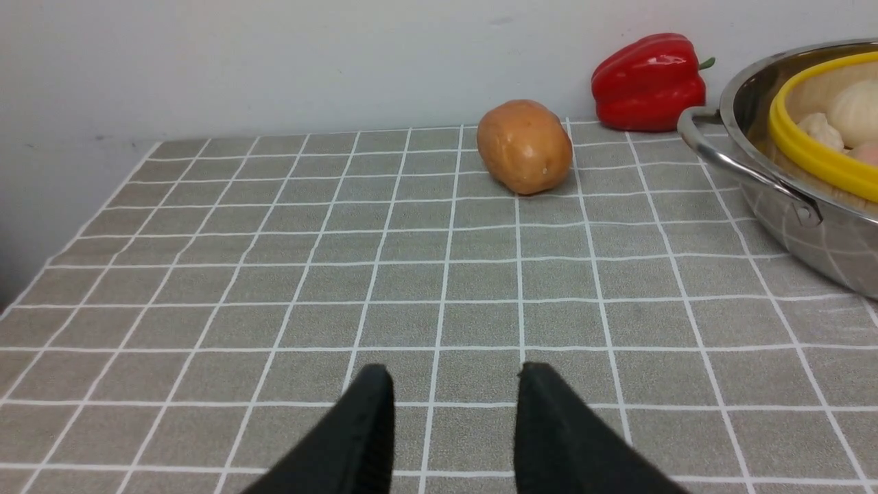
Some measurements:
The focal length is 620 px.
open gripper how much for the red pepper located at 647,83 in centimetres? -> 8.7 cm
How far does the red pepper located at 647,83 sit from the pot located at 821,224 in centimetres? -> 21.2 cm
